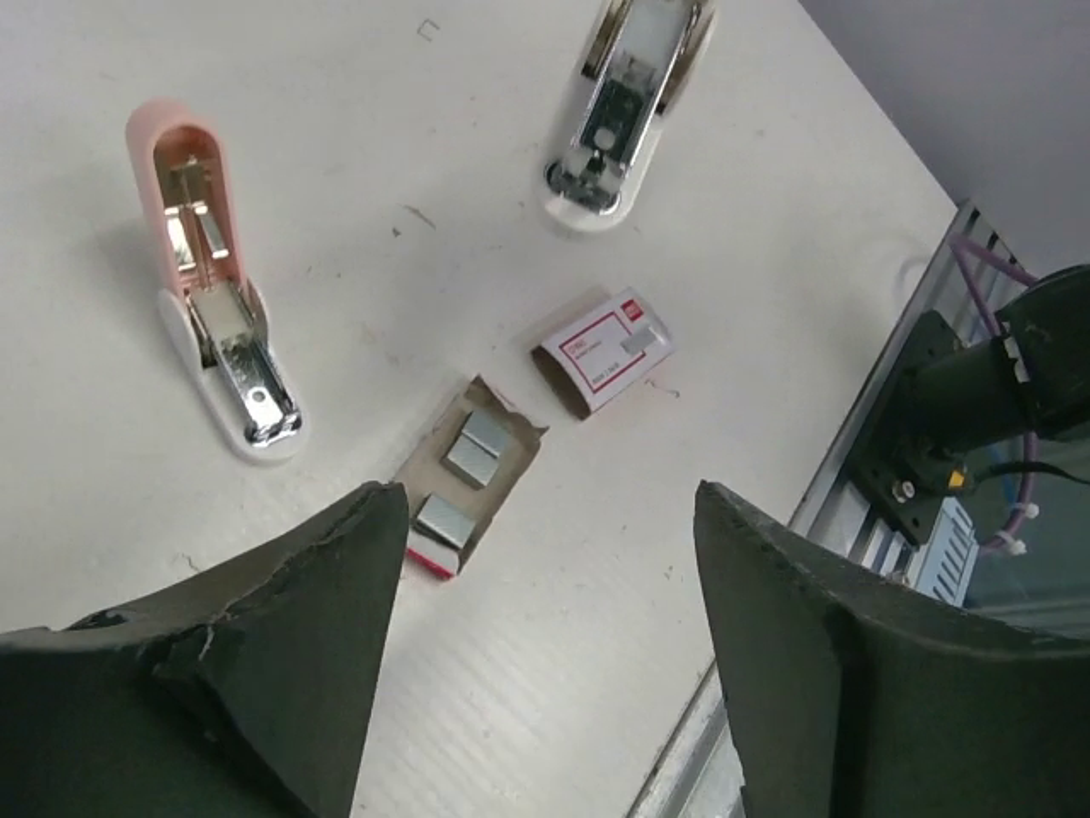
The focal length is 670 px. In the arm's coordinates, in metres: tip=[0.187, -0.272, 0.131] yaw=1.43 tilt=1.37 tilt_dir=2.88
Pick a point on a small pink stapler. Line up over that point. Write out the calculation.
Small pink stapler: pixel (213, 314)
Spot straight below the gripper: (393, 587)
Gap right in the picture ≈ -0.077 m
Gap up in the picture ≈ 0.075 m
Picture right, in the arm's axes = (cos(yaw), sin(yaw)) = (cos(1.43), sin(1.43)) = (0.140, 0.990)
Picture up, in the arm's axes = (-sin(yaw), cos(yaw)) = (-0.990, 0.140)
Move = gap right × picture right + gap up × picture up = -0.077 × (0.140, 0.990) + 0.075 × (-0.990, 0.140) = (-0.085, -0.066) m
Goal = tip + move = (0.187, -0.272) + (-0.085, -0.066) = (0.102, -0.338) m
Distance to move = √((-0.085)² + (-0.066)²) = 0.108 m
Lined up already (within 0.02 m)? 0.108 ≥ 0.02, so no
